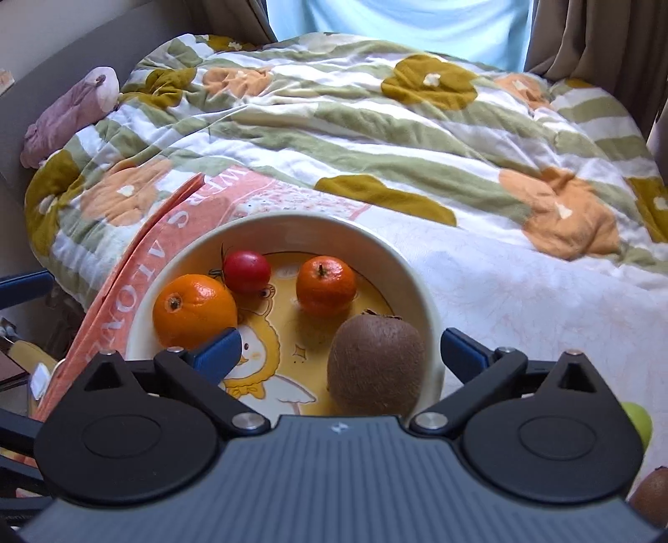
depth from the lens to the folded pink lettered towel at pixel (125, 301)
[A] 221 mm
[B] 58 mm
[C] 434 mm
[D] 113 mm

A

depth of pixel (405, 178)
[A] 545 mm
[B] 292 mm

A

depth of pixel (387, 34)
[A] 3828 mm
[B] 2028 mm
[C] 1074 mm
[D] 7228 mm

C

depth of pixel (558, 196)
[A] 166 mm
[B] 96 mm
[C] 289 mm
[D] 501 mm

D

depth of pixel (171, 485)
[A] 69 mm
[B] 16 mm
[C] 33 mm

C

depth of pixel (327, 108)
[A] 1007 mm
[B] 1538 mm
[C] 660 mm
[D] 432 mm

C

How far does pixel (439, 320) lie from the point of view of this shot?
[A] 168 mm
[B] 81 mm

A

